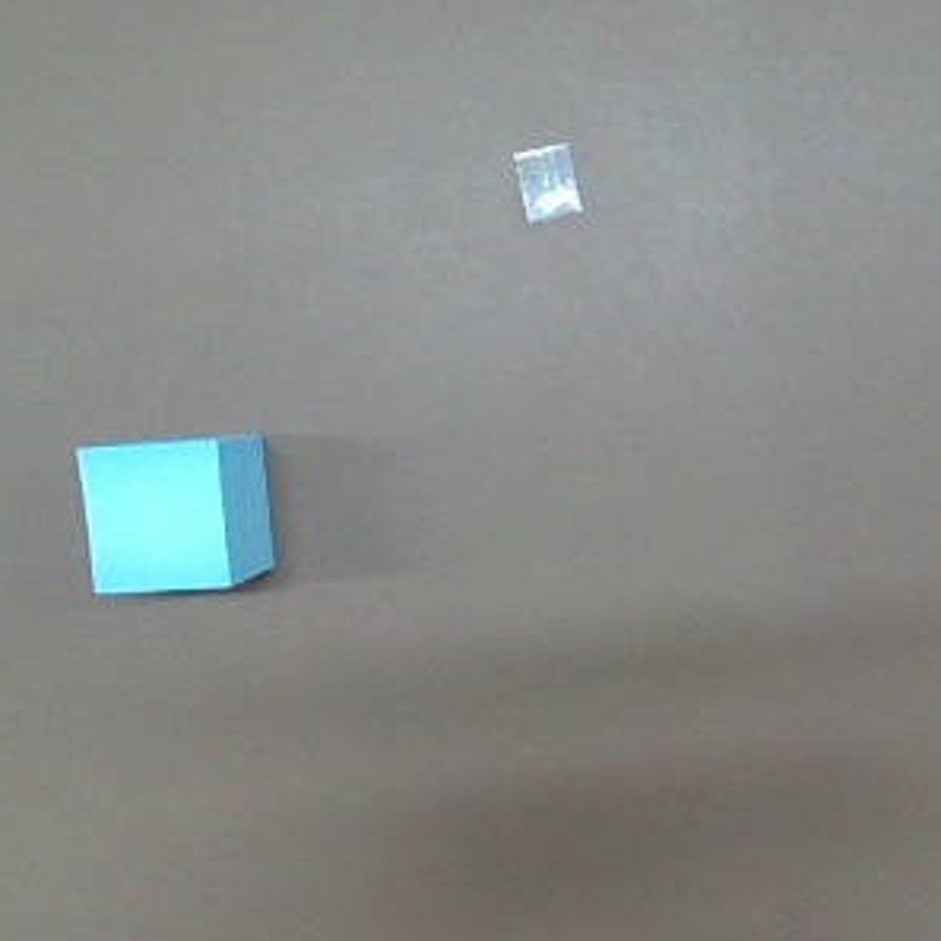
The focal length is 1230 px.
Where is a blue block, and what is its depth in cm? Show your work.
Location: (175, 508)
Endpoints: (86, 524), (266, 509)
Span in the image = sqrt((266 - 86)^2 + (524 - 509)^2) = 181 px
True span: about 7.5 cm
Depth = focal length * true span / span in the image = 1230 * 7.5 / 181 = 51.0 cm
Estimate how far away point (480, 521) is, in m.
0.559
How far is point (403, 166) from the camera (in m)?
0.532
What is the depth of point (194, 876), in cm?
59.5
